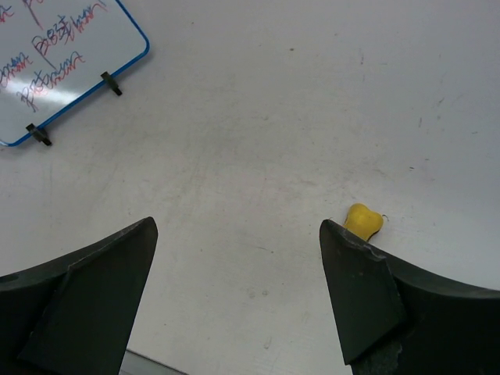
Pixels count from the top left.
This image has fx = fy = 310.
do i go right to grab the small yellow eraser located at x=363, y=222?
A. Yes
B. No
A
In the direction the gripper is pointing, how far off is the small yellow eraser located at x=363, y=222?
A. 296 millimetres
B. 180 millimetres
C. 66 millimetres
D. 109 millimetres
D
